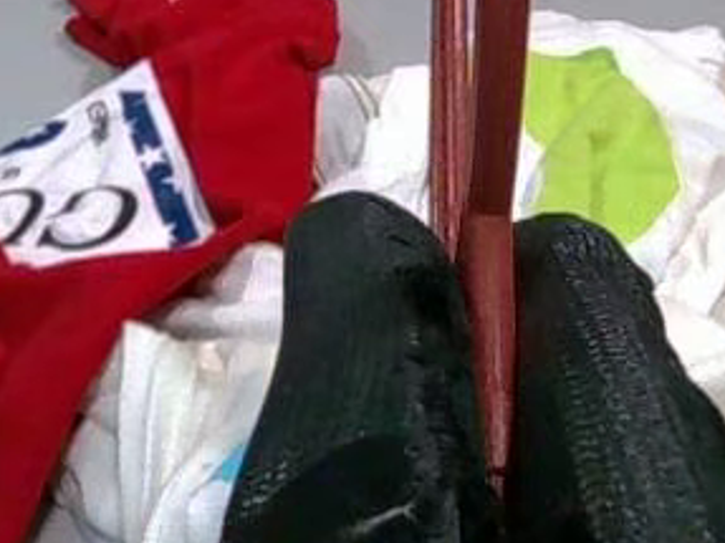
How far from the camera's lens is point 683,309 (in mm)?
262

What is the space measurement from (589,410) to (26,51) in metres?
0.534

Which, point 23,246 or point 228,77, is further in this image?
point 228,77

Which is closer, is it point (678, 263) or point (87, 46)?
point (678, 263)

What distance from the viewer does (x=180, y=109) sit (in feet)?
1.246

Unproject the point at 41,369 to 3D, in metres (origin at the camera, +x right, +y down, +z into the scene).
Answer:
(-0.077, 0.023, 0.252)

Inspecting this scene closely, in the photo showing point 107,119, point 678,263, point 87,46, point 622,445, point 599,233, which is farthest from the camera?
point 87,46

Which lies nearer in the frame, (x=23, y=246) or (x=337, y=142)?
(x=23, y=246)

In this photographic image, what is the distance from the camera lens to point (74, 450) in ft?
0.820

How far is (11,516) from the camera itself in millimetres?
239

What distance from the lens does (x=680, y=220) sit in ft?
1.021

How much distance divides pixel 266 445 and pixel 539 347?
0.021 meters

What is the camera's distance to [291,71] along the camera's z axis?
1.344ft

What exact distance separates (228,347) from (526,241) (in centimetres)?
17.4

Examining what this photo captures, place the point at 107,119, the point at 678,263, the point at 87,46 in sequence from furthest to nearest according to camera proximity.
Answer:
the point at 87,46, the point at 107,119, the point at 678,263

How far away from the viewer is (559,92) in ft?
1.288

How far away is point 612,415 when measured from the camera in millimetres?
66

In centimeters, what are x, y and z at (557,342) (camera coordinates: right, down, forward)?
(1.4, 0.5, 7.3)

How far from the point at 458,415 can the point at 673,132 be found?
317 millimetres

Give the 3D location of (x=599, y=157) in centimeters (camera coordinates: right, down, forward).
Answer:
(7.7, -3.7, 33.1)

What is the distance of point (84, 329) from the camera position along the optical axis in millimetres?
256

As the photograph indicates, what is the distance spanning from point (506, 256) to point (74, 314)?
0.656ft

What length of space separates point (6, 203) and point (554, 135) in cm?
19.1
